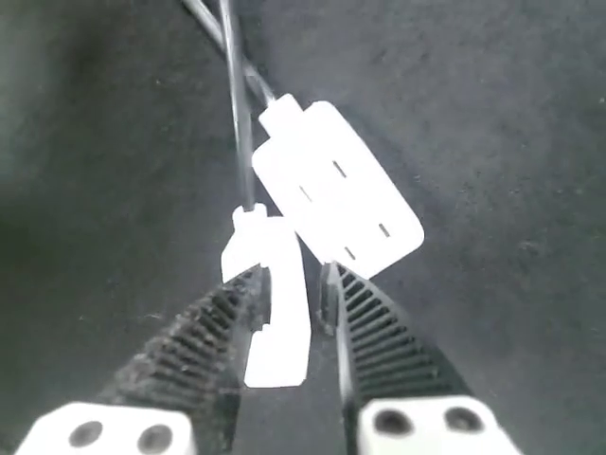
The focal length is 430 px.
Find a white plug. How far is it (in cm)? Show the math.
Location: (318, 171)
Endpoints: (270, 104), (386, 267)
Apparent size = sqrt((386 - 270)**2 + (267 - 104)**2) = 200 px
True size ~ 6.4 cm
Depth = focal length * true size / apparent size = 430 * 6.4 / 200 = 13.8 cm
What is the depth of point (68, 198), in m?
0.14
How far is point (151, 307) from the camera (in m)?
0.16
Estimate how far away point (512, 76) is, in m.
0.13
